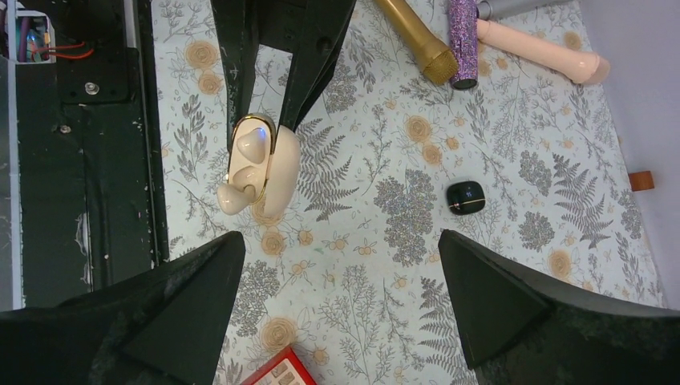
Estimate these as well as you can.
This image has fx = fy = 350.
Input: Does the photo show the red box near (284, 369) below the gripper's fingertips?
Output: Yes.
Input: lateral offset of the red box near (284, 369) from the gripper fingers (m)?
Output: Left by 0.066 m.
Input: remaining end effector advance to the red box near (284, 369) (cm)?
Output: 1.9 cm.
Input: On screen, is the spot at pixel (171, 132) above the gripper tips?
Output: Yes.
